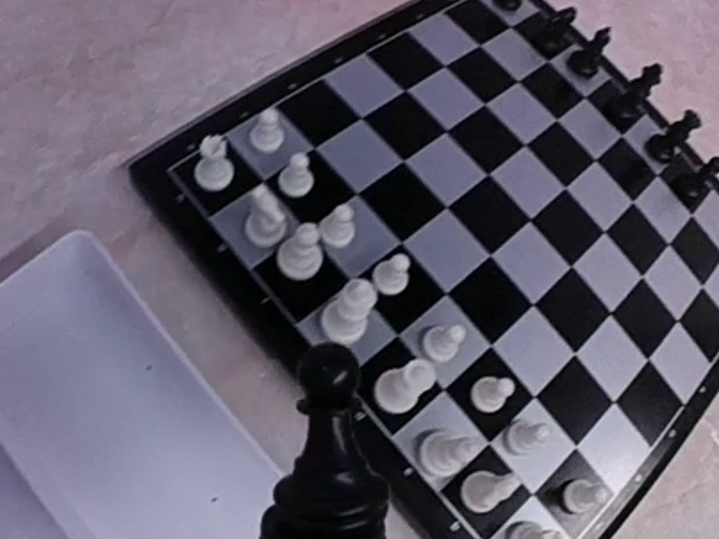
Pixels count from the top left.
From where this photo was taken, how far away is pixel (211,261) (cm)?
27.4 cm
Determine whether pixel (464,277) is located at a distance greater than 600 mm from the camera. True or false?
False
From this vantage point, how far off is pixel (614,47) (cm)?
40.4 cm
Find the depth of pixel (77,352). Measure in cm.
26.0 cm
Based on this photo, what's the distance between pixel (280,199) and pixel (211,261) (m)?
0.044 m
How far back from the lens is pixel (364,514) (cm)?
7.9 cm
